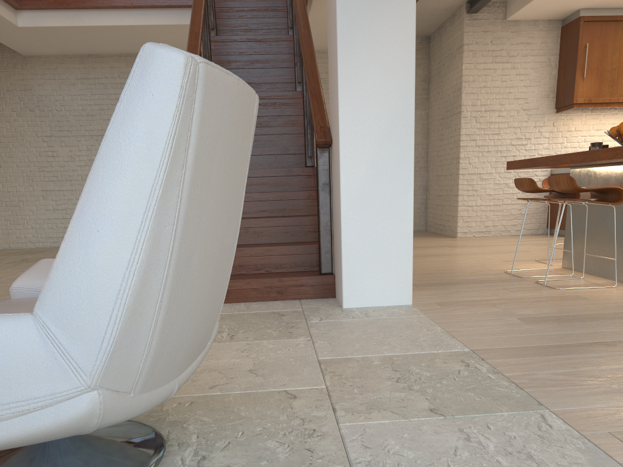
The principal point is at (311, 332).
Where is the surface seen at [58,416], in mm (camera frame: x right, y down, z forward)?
(-485, 161, 1016)

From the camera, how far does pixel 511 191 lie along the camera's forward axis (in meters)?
7.55

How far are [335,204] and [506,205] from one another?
5026 millimetres

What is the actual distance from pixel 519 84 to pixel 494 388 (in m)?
6.70

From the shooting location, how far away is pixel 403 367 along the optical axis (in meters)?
2.20

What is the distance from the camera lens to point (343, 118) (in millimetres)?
3070

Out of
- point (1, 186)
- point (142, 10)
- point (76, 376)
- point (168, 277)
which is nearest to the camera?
point (76, 376)

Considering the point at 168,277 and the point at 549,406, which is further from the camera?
the point at 549,406

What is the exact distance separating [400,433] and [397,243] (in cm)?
190

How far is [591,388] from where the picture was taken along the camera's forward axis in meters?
1.90

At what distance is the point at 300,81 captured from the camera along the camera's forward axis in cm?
512

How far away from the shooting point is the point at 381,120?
309cm

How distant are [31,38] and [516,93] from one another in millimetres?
6614

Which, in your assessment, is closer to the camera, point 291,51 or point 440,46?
point 291,51

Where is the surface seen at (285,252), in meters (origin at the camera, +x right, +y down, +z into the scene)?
(-0.19, -0.58, 3.83)

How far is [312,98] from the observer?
12.1ft

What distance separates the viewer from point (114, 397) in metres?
1.08

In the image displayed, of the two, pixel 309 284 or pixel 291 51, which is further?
pixel 291 51

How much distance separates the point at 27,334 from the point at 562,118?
8.08 meters

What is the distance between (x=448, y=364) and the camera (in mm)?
2218

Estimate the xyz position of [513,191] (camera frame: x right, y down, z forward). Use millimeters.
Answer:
(2870, -2000, 7549)

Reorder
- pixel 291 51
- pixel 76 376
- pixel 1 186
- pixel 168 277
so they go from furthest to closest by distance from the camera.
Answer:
pixel 1 186 > pixel 291 51 > pixel 168 277 > pixel 76 376

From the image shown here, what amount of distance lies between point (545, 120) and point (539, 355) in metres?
6.30
